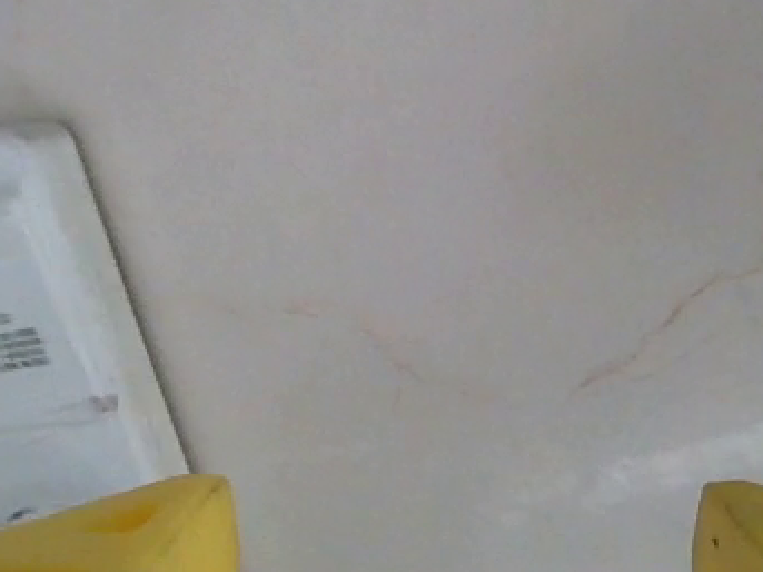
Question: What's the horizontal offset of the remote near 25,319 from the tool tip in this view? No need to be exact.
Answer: left by 10 cm

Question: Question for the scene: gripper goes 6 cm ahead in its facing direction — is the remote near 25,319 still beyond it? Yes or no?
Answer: yes

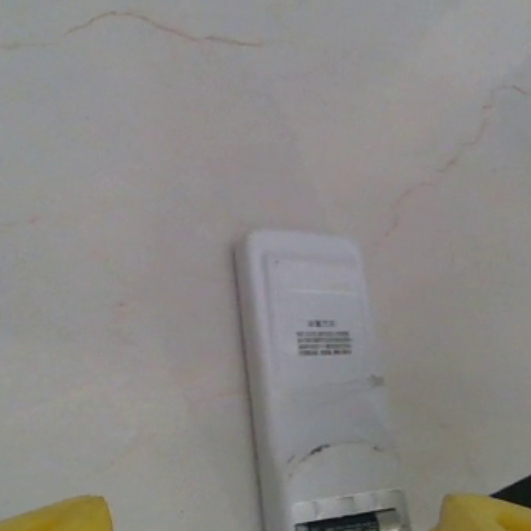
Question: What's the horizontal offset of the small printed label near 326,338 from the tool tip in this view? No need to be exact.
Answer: right by 2 cm

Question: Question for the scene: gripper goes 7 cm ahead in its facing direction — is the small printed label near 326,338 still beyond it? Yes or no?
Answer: yes

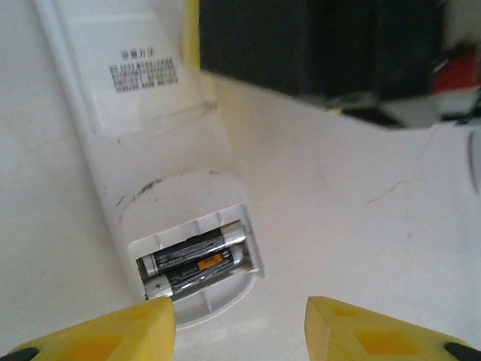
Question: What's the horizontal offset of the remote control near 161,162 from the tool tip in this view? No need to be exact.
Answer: left by 3 cm

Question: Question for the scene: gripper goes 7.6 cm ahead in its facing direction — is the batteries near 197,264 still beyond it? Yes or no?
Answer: no

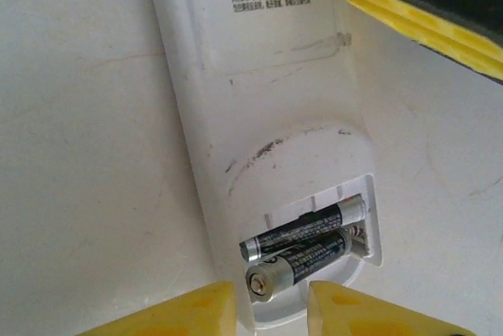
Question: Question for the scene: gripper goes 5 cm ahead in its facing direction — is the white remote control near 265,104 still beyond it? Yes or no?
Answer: no

